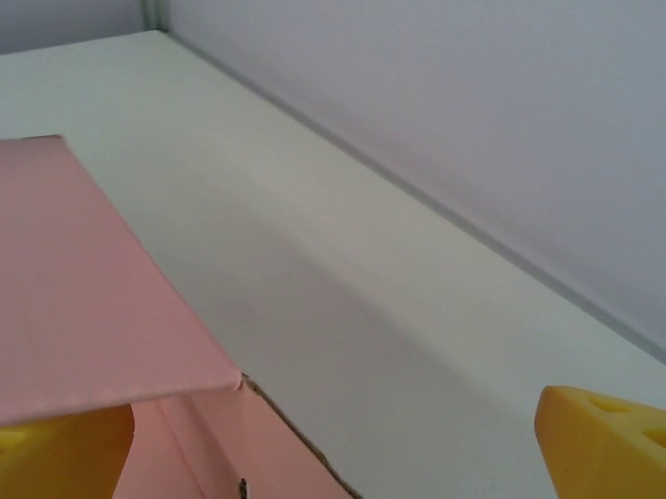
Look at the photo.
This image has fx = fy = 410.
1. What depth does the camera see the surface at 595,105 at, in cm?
~37.0 centimeters
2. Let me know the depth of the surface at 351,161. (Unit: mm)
~527 millimeters
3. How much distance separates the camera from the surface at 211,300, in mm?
~350 millimeters
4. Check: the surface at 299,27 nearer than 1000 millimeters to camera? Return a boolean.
true
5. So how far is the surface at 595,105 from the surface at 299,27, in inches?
~14.7 inches
